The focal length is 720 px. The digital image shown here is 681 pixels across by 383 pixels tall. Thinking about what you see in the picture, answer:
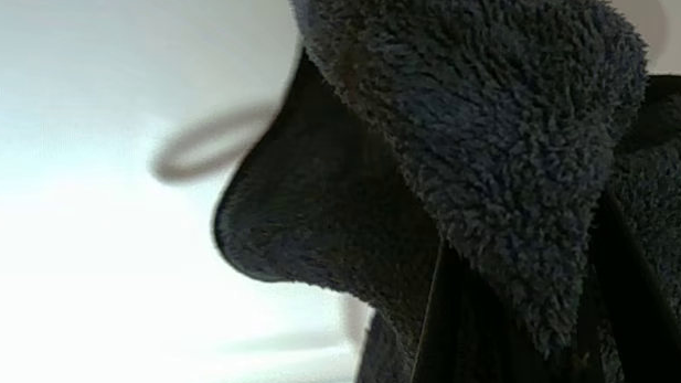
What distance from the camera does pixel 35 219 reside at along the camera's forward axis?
329mm

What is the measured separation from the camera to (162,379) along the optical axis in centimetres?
33.8

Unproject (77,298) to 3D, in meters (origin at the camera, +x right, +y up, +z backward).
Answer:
(-0.112, -0.047, -0.333)

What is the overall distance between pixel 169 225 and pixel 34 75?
0.267 ft

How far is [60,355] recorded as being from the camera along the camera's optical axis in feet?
1.101

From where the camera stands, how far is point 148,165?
1.072 feet

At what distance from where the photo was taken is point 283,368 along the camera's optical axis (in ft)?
1.110

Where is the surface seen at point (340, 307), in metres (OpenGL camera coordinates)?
(0.001, -0.054, -0.337)

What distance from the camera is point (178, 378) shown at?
13.30 inches

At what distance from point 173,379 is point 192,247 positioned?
2.40 inches

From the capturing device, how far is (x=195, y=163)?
32.7cm

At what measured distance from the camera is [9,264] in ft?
1.086

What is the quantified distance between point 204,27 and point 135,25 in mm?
28

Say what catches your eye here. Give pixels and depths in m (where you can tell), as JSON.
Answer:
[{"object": "towel", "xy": [485, 135]}, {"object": "glossy off-white sink basin", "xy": [33, 82], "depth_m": 0.322}]
